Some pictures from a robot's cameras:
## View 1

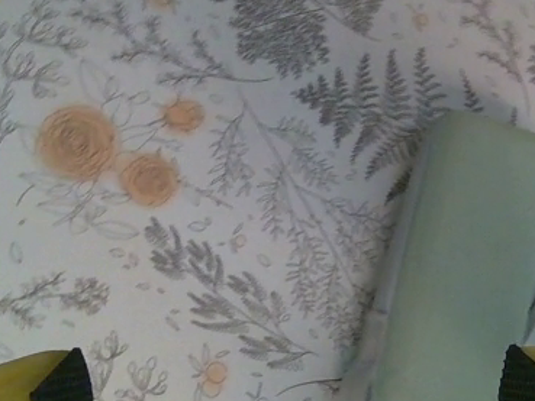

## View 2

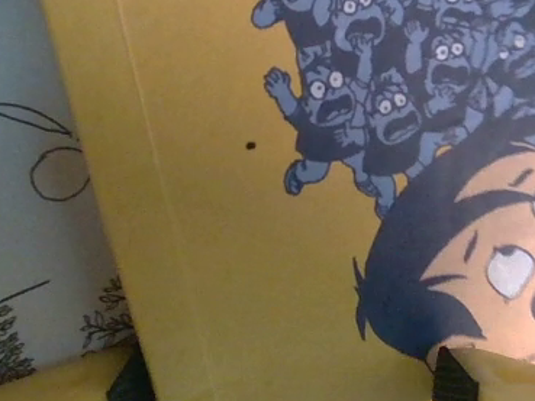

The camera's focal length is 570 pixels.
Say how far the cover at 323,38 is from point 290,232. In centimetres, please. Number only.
3.0
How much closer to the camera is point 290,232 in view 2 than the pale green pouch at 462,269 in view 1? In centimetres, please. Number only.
19.4
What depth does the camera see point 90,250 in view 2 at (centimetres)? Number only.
8.6
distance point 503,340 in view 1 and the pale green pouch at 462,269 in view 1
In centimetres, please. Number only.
4.2
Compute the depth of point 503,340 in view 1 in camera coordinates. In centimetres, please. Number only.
28.4
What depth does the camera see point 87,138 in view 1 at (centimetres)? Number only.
29.3
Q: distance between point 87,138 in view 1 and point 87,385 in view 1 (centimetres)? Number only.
21.5
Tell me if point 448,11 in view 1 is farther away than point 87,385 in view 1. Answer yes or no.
Yes.
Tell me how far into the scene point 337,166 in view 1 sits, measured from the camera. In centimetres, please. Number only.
32.1
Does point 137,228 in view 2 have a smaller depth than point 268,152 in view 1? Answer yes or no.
Yes.
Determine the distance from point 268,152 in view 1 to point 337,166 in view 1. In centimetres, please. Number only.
4.0
